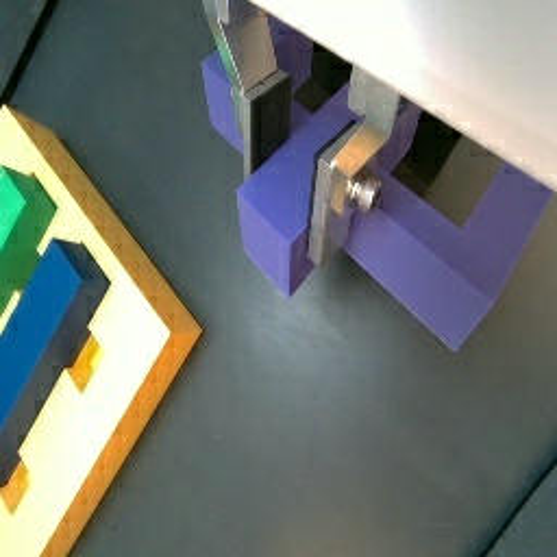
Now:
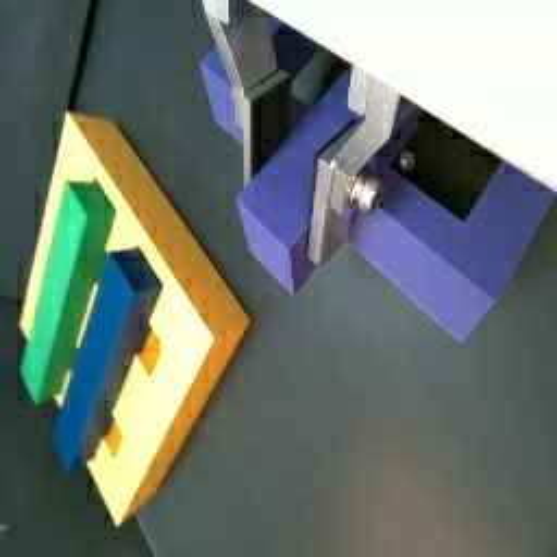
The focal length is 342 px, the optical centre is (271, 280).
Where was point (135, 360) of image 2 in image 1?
[63, 377]
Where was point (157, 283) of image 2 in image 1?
[105, 279]
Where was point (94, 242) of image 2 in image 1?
[27, 237]
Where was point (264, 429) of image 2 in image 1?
[211, 453]
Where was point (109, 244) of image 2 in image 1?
[43, 245]
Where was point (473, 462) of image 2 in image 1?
[420, 442]
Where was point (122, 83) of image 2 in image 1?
[70, 99]
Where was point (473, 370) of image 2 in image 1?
[416, 354]
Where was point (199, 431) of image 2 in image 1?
[128, 472]
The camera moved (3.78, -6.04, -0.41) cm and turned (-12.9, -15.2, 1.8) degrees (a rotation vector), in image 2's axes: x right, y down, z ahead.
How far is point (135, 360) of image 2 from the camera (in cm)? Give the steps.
In image 1: (63, 377)
Lens distortion: small, but non-square pixels can throw off triangulation
Depth by eye: about 31.5 cm
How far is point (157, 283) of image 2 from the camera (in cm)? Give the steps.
In image 1: (105, 279)
Lens distortion: small
Corrected for the turn = (105, 279) rotated by (12.9, 15.2, -1.8) degrees = (203, 207)
Disparity in y = 207 - 283 = -76 px
Pixels from centre = 207 - 280 = -73 px
Depth = (focal length * move down - pixels from centre * move ahead) / disparity = (342 * (-6.04) - (-73) * (-0.41)) / (-76) = (-2065.68 - 29.93) / (-76) = -2095.61 / (-76) = 27.6 cm
